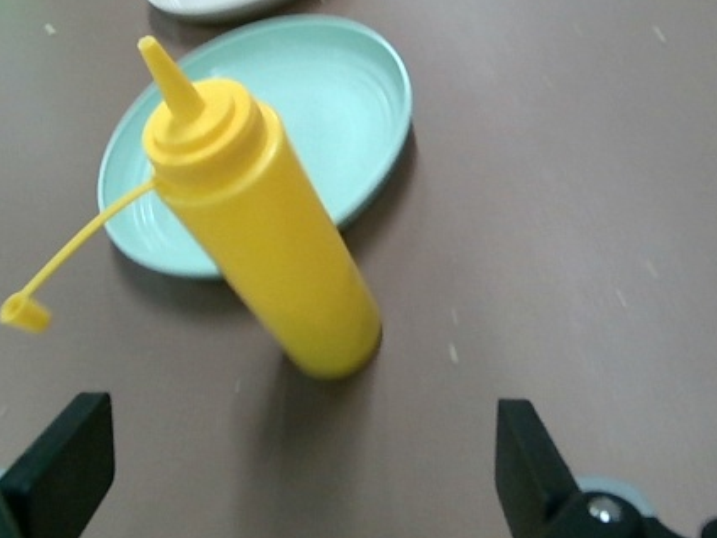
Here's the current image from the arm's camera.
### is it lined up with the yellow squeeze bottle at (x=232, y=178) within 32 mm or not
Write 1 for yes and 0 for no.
0

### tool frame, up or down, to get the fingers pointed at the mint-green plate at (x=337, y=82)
up

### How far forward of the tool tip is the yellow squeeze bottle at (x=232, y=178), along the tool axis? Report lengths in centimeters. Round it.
4 cm

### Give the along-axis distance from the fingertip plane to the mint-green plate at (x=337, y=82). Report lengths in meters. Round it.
0.27 m

